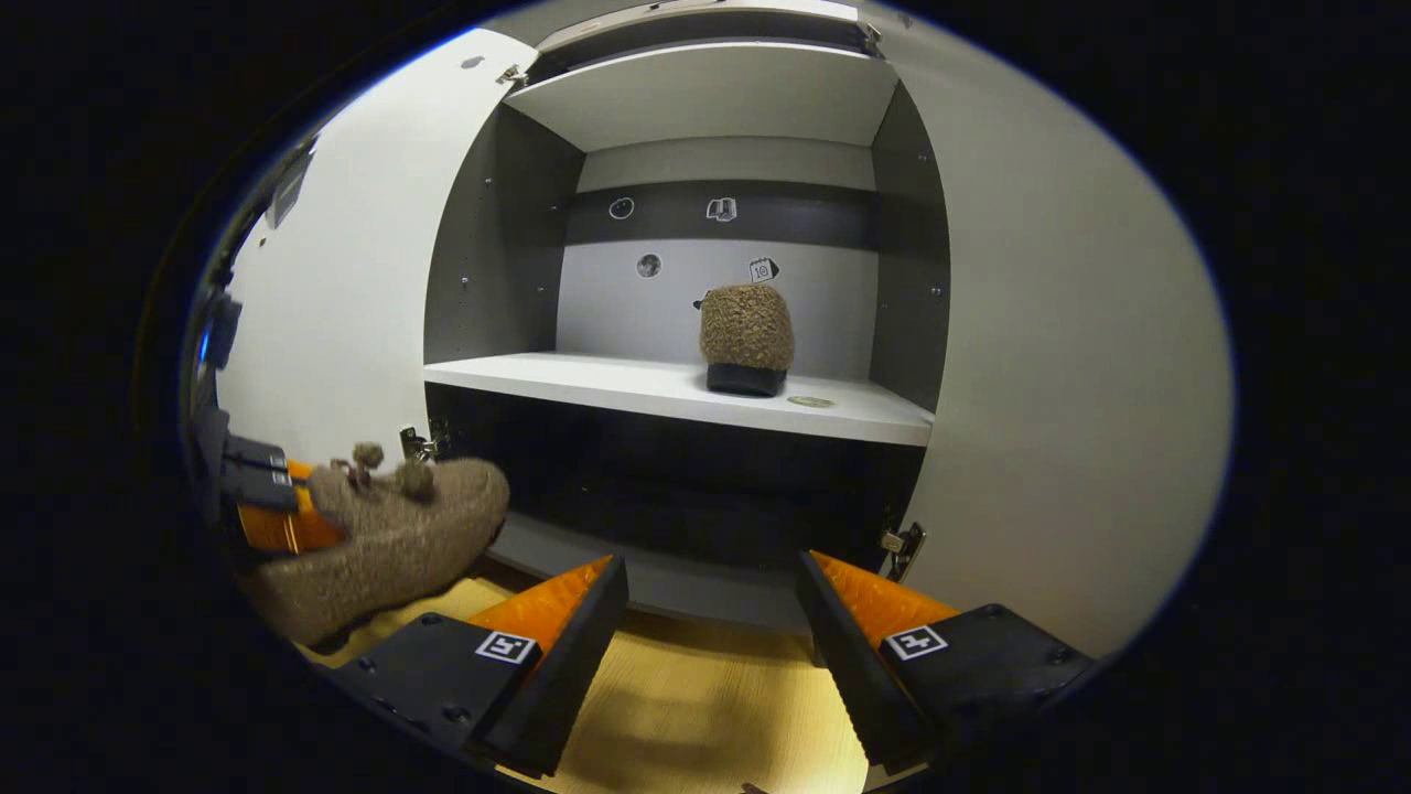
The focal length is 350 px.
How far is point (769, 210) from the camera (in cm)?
42.2
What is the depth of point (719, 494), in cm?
47.5
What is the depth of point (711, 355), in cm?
23.5
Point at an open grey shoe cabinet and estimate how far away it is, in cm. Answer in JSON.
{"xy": [518, 243], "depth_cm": 38.9}
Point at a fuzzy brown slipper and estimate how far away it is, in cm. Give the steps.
Pixel: (747, 336)
Endpoints: (699, 340), (794, 340)
Size in the image = 794 − 699 = 95 px
Real size ≈ 6.5 cm
Depth = focal length × real size / size in the image = 350 × 6.5 / 95 = 23.9 cm
